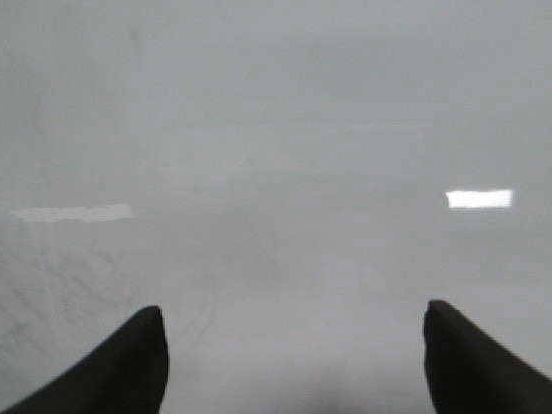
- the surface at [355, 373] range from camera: 9.8 inches.
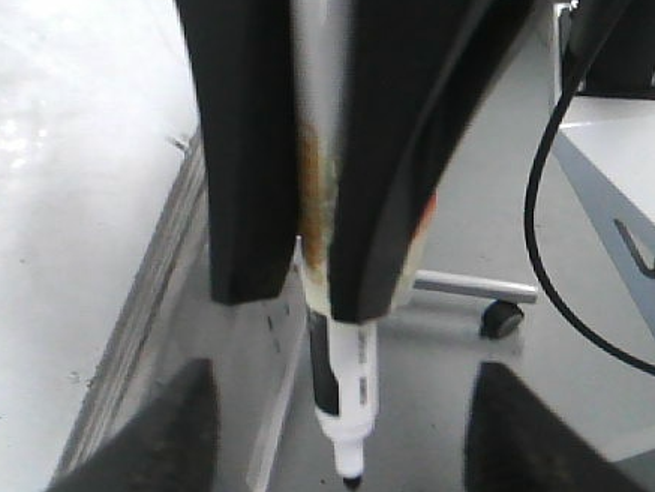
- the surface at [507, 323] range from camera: 45.3 inches.
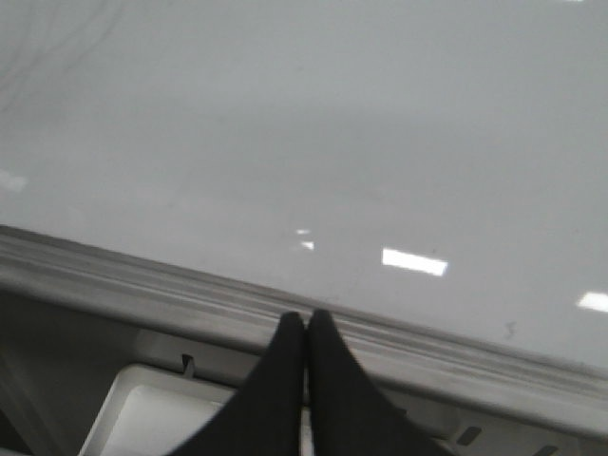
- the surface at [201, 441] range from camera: 2.6 inches.
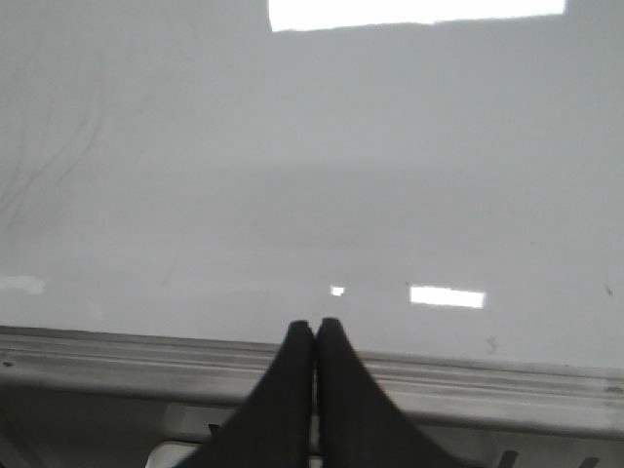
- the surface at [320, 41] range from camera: 7.0 inches.
